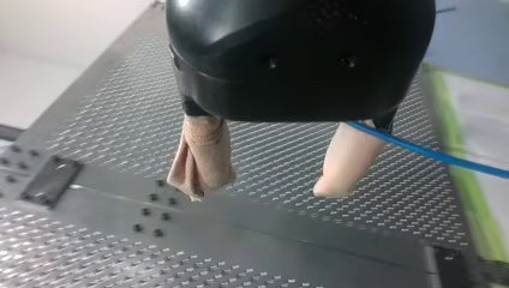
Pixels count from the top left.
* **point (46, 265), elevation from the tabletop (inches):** 0
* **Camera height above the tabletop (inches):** 19
